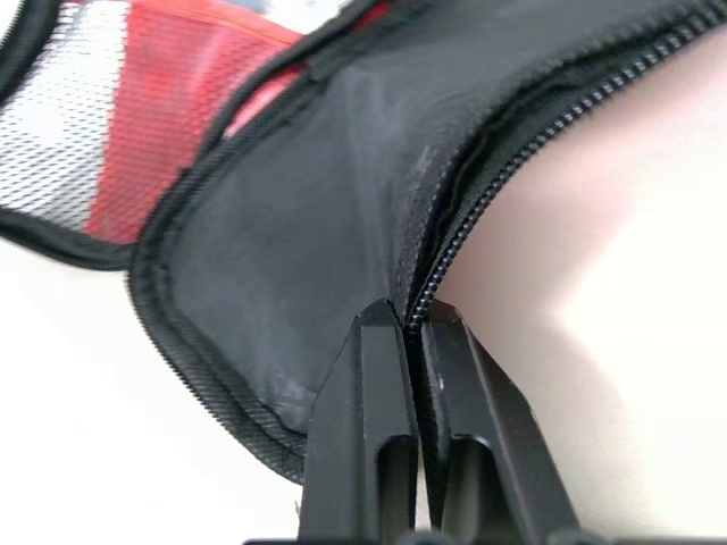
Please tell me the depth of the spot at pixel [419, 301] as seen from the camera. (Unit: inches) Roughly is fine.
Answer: 3 in
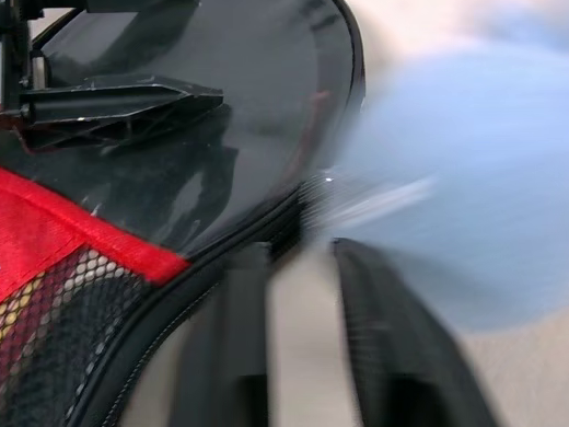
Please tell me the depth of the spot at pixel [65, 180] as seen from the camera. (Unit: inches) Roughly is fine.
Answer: 7 in
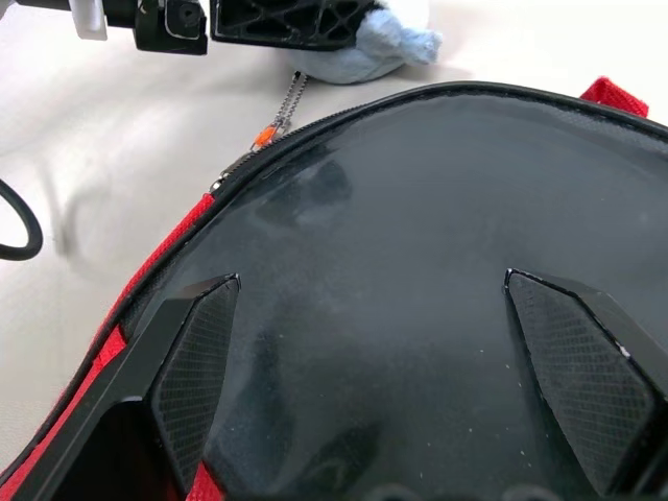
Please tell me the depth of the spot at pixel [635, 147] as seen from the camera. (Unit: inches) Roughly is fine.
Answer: 5 in
